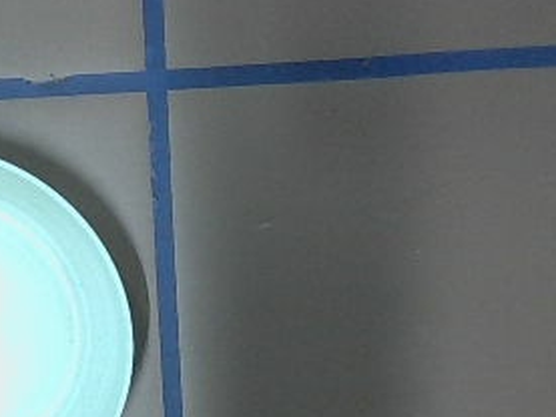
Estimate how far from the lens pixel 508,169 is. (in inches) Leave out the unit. 18.6
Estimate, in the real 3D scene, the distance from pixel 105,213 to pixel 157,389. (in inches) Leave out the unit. 3.8
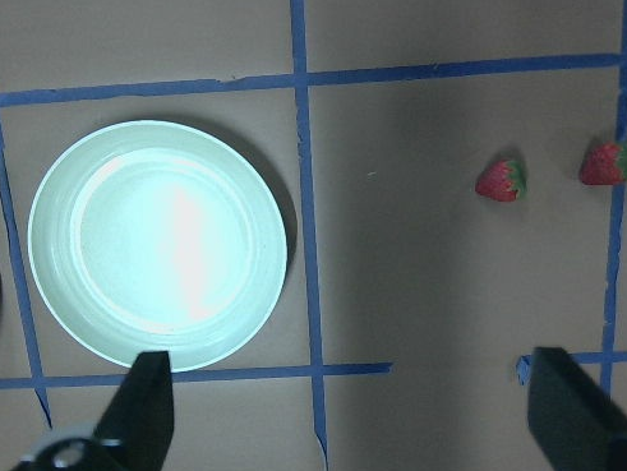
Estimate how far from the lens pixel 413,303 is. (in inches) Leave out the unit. 19.0
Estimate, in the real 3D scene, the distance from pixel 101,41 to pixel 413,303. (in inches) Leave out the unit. 12.2
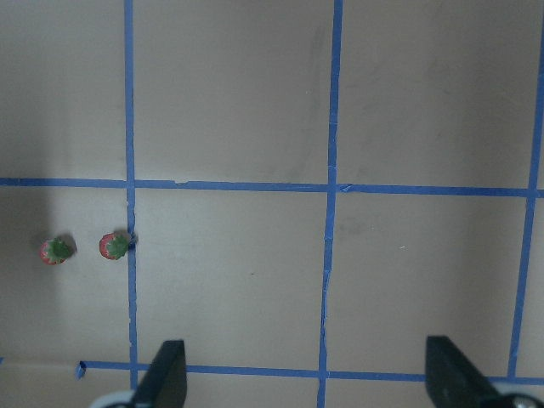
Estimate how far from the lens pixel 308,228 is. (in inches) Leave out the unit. 18.8
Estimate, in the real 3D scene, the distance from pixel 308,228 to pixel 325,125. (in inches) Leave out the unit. 4.9
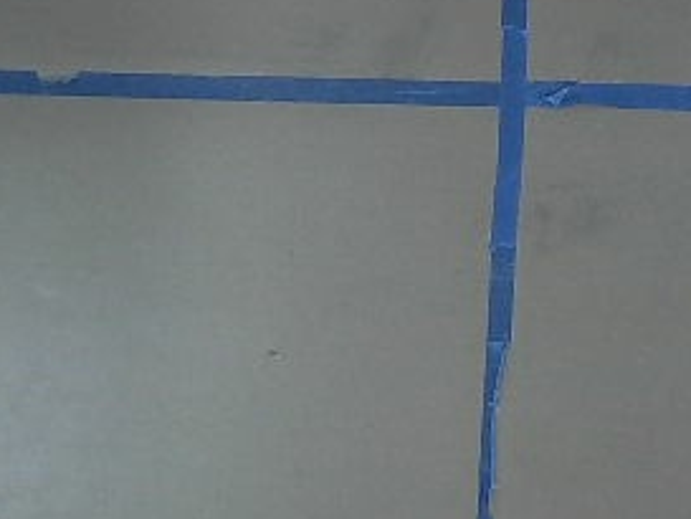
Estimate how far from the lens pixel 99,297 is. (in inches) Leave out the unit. 18.9
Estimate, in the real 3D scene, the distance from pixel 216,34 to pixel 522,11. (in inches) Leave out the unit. 4.7
